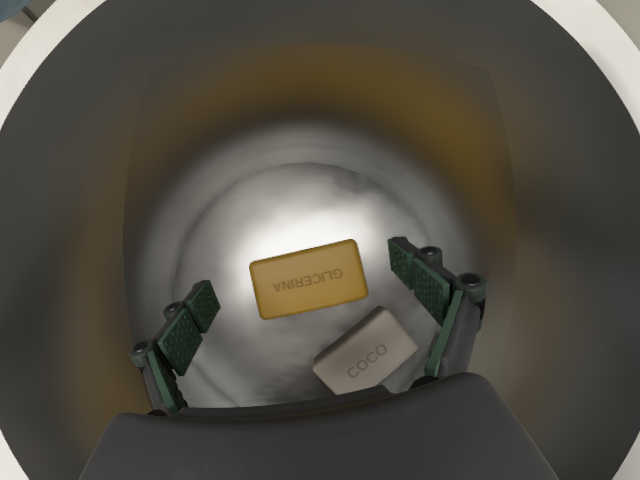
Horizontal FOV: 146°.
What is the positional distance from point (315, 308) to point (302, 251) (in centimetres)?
5.1

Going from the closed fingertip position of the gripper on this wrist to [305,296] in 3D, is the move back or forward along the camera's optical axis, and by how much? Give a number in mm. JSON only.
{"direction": "forward", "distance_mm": 42}

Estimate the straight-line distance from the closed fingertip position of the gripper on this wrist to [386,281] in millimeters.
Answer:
116

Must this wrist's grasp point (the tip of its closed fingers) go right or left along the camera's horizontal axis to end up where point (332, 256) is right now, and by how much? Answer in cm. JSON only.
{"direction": "right", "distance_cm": 2.5}

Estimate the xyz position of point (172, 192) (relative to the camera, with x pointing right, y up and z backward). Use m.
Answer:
(-0.135, 0.043, -0.199)

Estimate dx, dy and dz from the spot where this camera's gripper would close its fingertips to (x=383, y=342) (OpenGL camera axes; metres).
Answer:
(0.071, -0.066, -0.039)

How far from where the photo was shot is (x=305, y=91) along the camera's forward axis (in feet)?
0.49

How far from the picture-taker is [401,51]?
95 millimetres

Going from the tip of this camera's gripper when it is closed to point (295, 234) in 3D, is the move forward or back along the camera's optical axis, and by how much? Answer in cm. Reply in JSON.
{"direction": "forward", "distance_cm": 9.0}

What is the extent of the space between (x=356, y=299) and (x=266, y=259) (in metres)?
0.09

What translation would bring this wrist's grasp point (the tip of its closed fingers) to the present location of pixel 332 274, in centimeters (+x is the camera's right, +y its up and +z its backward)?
(2.5, -0.3, -4.4)

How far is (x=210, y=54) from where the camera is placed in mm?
103

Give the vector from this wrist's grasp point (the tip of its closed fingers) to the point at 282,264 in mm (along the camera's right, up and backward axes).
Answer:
(-18, 5, -46)

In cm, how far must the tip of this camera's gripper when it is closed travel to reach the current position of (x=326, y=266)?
4.9

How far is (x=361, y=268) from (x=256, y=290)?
9.4cm

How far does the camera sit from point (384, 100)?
139 mm

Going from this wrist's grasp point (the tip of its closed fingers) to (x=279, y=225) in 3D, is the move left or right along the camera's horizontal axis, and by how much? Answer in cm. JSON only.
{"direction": "left", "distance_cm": 2.8}

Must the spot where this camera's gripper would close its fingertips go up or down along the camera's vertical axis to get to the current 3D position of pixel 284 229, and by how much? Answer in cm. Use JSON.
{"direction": "up", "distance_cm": 3.7}

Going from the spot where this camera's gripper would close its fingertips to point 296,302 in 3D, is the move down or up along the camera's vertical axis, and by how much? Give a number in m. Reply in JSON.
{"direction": "down", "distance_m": 0.027}

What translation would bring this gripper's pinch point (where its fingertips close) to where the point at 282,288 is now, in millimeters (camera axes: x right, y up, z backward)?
(-18, -15, -44)
